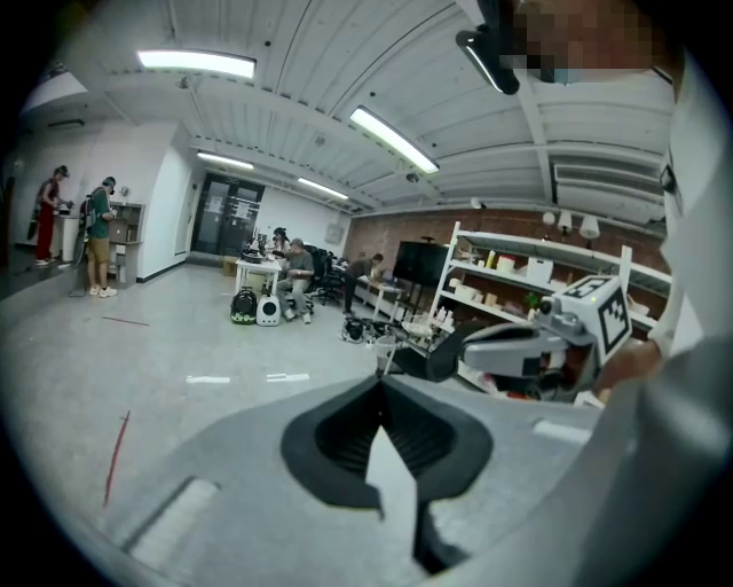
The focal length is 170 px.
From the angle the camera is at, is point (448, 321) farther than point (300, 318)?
No

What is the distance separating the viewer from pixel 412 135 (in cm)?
172.3

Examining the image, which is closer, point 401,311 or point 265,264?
point 265,264

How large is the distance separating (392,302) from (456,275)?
1.572 meters

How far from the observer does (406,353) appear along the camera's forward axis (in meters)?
1.482

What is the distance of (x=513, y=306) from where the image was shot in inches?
64.91

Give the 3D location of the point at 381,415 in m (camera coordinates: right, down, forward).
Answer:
(0.006, 0.071, 0.085)

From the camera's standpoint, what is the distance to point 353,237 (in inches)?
213.47

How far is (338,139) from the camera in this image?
2118mm

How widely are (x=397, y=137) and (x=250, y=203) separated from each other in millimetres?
4726

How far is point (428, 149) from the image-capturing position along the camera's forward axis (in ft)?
6.265

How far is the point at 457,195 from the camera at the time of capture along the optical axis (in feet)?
9.521

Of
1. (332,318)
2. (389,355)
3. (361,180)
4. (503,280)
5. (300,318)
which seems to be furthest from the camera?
(361,180)

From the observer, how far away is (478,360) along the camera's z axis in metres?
0.147

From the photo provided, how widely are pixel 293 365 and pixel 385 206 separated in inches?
170.16

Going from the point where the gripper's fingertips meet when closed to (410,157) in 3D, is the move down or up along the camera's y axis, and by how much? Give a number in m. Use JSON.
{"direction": "up", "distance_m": 1.609}

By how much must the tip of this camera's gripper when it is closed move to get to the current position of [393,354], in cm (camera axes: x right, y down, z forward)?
(17.7, 49.6, 131.9)

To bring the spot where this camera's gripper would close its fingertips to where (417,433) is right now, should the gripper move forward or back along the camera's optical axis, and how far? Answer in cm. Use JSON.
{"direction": "back", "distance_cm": 4.6}

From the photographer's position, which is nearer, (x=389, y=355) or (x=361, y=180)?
(x=389, y=355)

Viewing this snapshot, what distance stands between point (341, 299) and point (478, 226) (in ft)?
10.668

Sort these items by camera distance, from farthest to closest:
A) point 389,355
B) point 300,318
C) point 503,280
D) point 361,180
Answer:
point 361,180
point 300,318
point 503,280
point 389,355

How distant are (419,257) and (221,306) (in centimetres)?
318.4

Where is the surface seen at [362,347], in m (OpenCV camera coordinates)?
(-0.125, 0.758, 2.230)

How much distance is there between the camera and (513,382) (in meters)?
0.156

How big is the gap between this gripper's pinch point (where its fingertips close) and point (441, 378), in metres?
1.340

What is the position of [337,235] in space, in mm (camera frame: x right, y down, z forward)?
(-1149, -1847, 5537)

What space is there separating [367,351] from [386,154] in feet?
9.351
